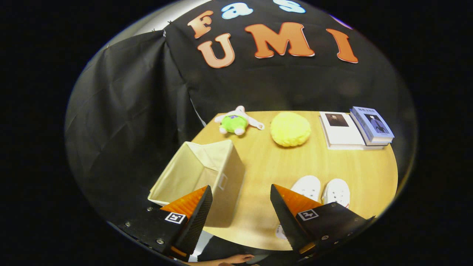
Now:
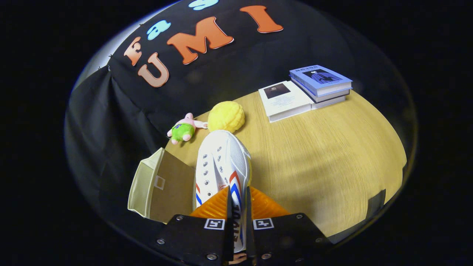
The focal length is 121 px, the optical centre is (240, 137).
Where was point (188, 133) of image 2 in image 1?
[242, 128]
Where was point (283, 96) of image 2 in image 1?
[343, 129]
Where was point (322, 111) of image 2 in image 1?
[366, 152]
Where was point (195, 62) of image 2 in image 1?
[268, 59]
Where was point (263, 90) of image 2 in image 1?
[324, 114]
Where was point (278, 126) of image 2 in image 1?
[334, 154]
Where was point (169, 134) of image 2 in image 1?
[217, 120]
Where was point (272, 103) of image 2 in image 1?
[334, 132]
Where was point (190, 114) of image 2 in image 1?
[242, 108]
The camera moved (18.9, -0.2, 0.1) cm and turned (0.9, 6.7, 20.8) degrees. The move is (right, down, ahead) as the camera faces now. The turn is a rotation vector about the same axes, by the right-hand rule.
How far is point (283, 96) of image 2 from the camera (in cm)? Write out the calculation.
Same point in image 1: (343, 129)
Lens distortion: too large to triangulate
Depth ≈ 44.2 cm
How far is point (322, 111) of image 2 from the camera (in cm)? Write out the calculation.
Same point in image 1: (366, 152)
Lens distortion: too large to triangulate
Depth ≈ 33.4 cm
